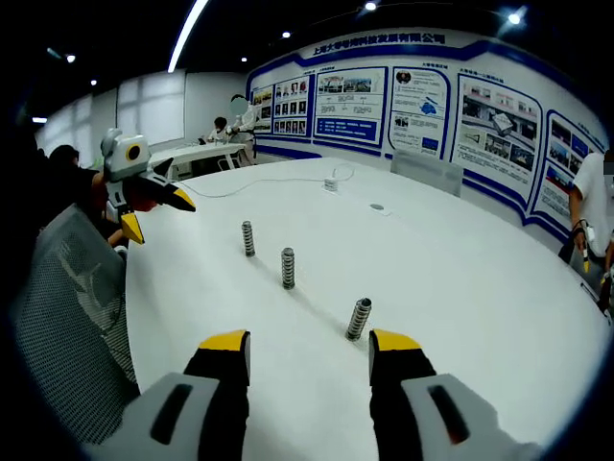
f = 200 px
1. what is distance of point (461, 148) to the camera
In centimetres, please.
around 141.8 centimetres
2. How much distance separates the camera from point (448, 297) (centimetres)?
around 24.7 centimetres
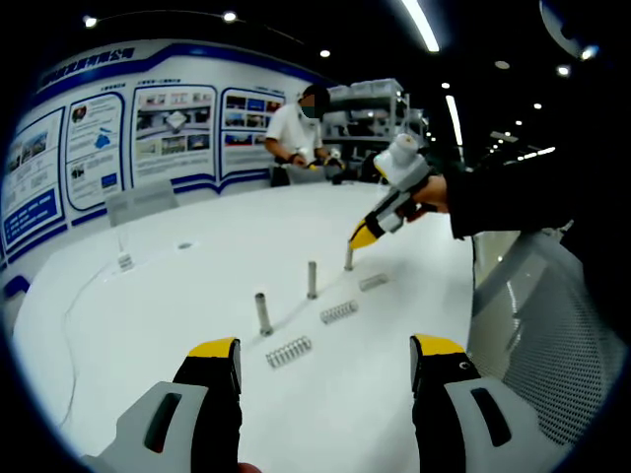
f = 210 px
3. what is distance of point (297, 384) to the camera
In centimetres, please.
around 17.1 centimetres
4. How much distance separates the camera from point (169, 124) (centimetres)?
around 138.6 centimetres
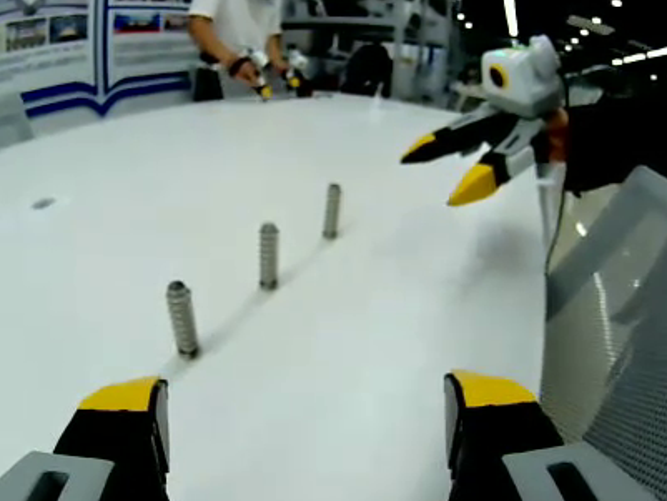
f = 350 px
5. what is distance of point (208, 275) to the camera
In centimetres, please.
around 30.0 centimetres
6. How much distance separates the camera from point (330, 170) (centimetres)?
around 57.8 centimetres
